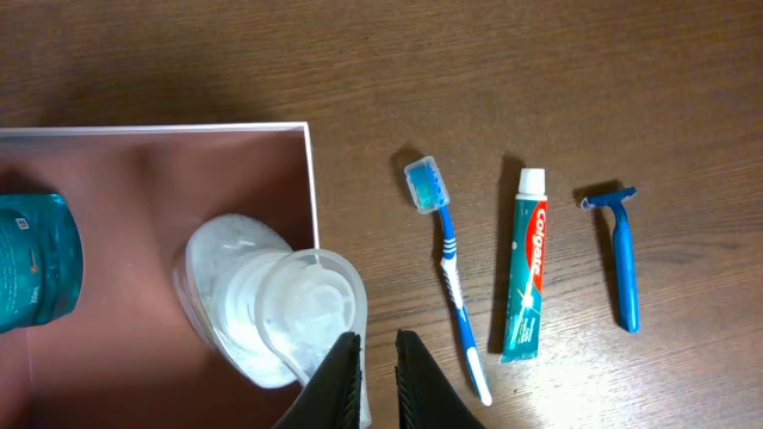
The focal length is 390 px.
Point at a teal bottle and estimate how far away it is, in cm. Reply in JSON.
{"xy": [41, 244], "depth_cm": 21.3}
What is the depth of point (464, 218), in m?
0.29
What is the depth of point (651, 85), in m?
0.31
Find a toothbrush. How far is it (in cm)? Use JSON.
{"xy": [422, 173], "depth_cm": 26.8}
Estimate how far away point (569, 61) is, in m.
0.30
